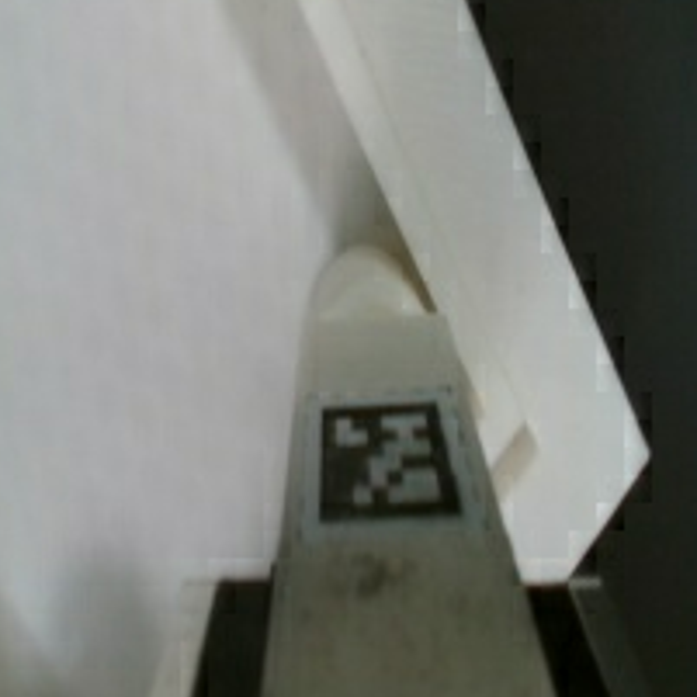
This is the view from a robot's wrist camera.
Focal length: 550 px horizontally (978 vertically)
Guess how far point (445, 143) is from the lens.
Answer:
0.119 metres.
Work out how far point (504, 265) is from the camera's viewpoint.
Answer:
0.124 metres.
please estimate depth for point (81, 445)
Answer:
0.152 metres.
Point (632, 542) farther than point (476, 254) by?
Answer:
0.043 metres.
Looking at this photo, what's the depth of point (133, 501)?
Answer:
0.155 metres.
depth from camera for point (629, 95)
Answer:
0.147 metres.
